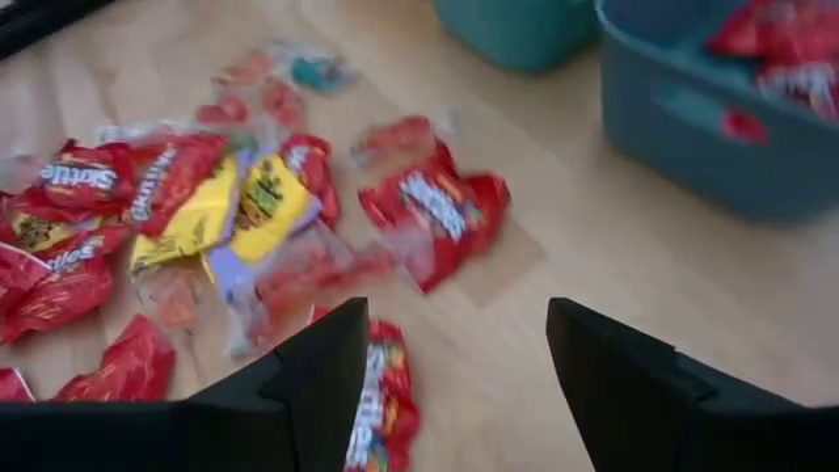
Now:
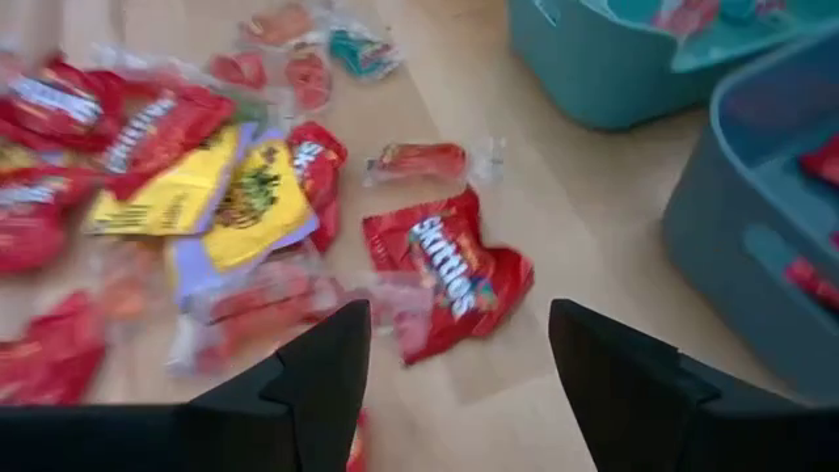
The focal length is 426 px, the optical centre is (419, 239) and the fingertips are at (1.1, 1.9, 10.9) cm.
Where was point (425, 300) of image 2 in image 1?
[425, 236]
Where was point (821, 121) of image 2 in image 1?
[713, 9]
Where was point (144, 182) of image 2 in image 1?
[169, 218]
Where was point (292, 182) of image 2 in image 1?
[291, 181]
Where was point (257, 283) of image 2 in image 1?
[283, 264]
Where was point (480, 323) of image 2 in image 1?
[475, 239]
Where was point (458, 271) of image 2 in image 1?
[446, 206]
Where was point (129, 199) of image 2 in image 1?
[160, 234]
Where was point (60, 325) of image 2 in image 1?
[128, 346]
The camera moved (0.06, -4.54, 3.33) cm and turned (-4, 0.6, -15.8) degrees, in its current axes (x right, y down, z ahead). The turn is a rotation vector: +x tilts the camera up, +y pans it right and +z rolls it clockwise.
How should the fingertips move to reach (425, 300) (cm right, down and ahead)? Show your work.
Match in image 1: (425, 236)
Lens distortion: small
With the camera's turn undone = (425, 236) rotated by (4, -0.6, 15.8) degrees = (425, 208)
Disparity in y = 208 − 300 = -92 px
Pixels from centre = 208 − 239 = -31 px
Depth = (focal length × move down − pixels from centre × move ahead) ÷ disparity = (426 × (-4.54) − (-31) × 3.33) ÷ (-92) = (-1934.04 − (-103.23)) ÷ (-92) = -1830.81 ÷ (-92) = 19.9 cm
Right of the camera = (x − centre x) × depth ÷ focal length = (425 − 419) × 19.9 ÷ 426 = 0.3 cm
Down from the camera = (y − centre y) × depth ÷ focal length = (300 − 239) × 19.9 ÷ 426 = 2.8 cm
Offset = (right, down, depth) − fingertips = (0.3, 2.8, 19.9) − (1.1, 1.9, 10.9) = (-0.8, 0.9, 9.0) cm
Between the fingers? no
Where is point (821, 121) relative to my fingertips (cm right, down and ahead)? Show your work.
Match in image 1: (713, 9)
Lens distortion: small
With the camera's turn undone = (713, 9) rotated by (4, -0.6, 15.8) degrees = (773, 64)
Disparity in y = 64 − 121 = -57 px
Pixels from centre = 64 − 239 = -175 px
Depth = (focal length × move down − pixels from centre × move ahead) ÷ disparity = (426 × (-4.54) − (-175) × 3.33) ÷ (-57) = (-1934.04 − (-582.75)) ÷ (-57) = -1351.29 ÷ (-57) = 23.7 cm
Right of the camera ≈ 22.7 cm
Down from the camera ≈ -6.7 cm
Offset = (right, down, depth) − fingertips = (22.7, -6.7, 23.7) − (1.1, 1.9, 10.9) = (21.6, -8.6, 12.8) cm
Between the fingers? no
